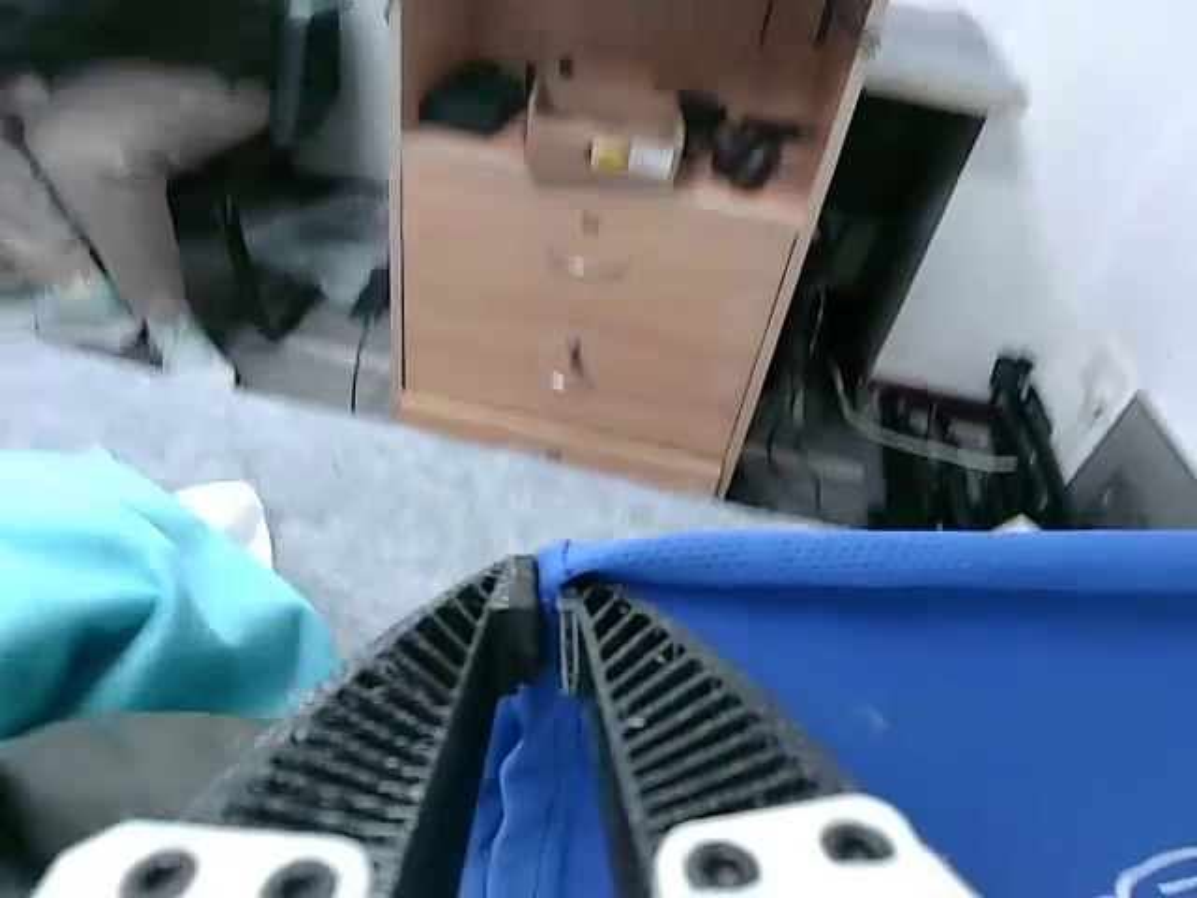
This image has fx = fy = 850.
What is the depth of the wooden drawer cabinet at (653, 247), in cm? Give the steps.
Real size ≈ 49.9 cm
Opposite edges: (395, 247), (805, 247)
Size in the image = 805 - 395 = 410 px
Distance = focal length · real size / size in the image = 850 · 49.9 / 410 = 103.5 cm
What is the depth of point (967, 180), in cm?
136.7
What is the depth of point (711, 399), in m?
1.10
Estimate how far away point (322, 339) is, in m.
1.60
